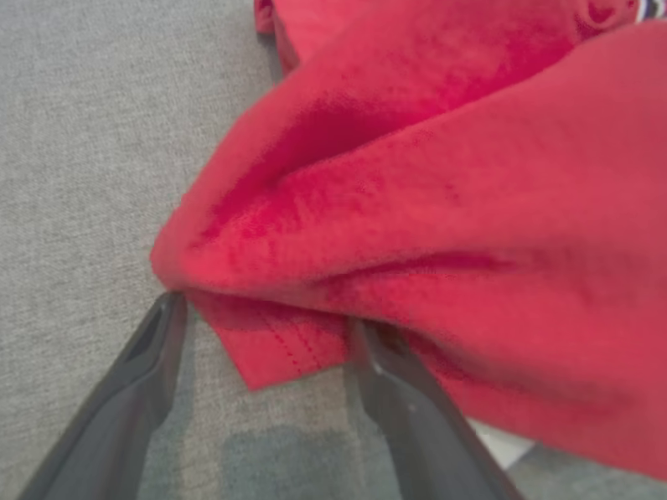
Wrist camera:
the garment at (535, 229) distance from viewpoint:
3.1 in
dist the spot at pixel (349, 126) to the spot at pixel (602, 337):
2.5 in
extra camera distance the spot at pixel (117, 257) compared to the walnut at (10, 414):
Not in this picture
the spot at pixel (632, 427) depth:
3.4 in
